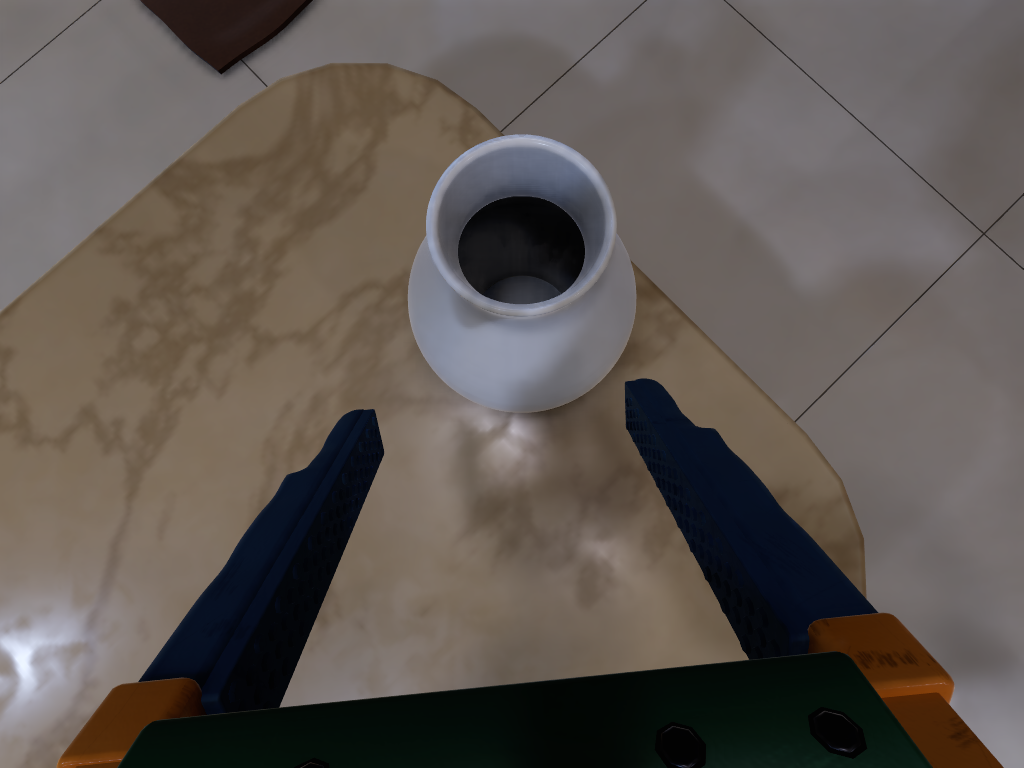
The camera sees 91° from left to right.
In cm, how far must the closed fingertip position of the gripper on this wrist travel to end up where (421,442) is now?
22.4

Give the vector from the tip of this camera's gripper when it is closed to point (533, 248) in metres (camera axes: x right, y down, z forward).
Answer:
(0.018, -0.107, 0.190)

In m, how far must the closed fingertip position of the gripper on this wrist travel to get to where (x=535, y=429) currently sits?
0.214

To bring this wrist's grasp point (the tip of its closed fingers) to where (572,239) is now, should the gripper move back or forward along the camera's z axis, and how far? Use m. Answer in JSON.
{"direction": "forward", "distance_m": 0.170}

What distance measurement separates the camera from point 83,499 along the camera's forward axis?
38.1 centimetres

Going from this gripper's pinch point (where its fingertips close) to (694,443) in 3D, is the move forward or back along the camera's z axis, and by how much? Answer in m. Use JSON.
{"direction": "back", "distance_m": 0.046}

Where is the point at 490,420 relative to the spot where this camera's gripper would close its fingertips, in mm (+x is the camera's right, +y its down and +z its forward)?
(-13, 16, 213)

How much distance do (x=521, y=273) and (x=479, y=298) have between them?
194 mm

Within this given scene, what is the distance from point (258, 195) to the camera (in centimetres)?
40.3

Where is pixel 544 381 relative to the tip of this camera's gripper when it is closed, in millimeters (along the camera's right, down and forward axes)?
(20, -12, 99)

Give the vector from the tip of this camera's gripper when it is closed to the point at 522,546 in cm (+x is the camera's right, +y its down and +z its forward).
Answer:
(1.1, 10.7, 20.3)

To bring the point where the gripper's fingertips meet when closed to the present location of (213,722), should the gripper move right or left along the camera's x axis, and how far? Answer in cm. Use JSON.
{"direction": "left", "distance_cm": 3.0}

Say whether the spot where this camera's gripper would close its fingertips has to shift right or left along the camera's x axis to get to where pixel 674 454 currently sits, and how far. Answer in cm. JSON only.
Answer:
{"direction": "right", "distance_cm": 4.1}

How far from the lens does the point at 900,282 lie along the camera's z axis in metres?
0.734

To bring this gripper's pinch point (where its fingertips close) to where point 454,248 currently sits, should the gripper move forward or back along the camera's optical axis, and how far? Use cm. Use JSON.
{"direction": "forward", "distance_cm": 5.1}

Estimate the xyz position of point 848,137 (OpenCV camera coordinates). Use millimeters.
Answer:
(502, -368, 758)

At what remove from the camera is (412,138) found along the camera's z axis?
40.5 cm

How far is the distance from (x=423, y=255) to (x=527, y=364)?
0.274ft

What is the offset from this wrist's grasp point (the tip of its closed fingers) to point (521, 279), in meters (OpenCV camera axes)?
(0.010, -0.090, 0.215)

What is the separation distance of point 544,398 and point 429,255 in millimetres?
98
